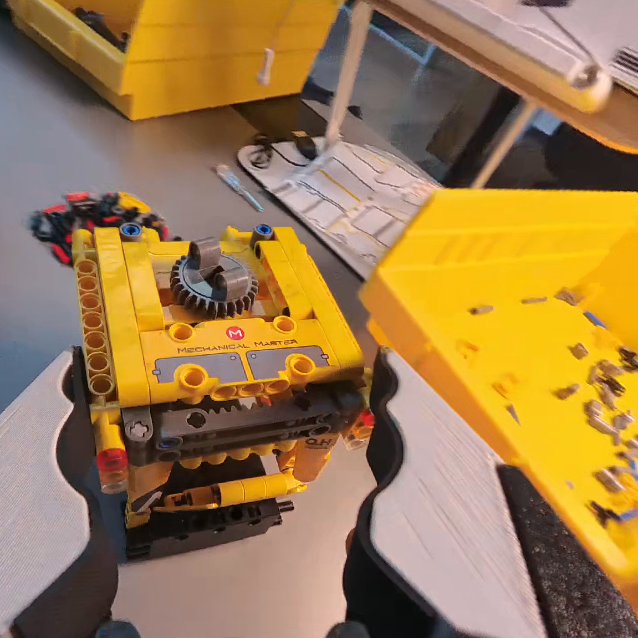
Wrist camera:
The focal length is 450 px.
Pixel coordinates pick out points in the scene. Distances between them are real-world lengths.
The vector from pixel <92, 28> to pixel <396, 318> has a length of 400 mm.
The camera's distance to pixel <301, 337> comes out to 141 mm.
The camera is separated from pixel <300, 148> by 494 mm.
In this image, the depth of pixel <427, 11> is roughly 334 mm.
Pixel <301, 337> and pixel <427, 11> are 282 mm apart.
